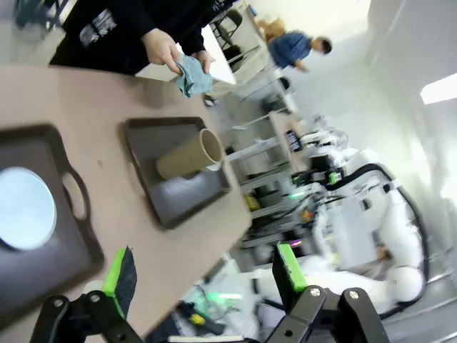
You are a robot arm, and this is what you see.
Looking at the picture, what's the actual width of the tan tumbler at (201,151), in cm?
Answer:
Somewhere near 7.4 cm.
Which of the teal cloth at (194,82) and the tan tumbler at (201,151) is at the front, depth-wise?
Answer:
The tan tumbler is closer to the camera.
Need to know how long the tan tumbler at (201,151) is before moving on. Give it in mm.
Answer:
Maybe 166 mm.
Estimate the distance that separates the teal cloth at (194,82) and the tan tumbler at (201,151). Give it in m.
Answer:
Straight line: 0.273 m.
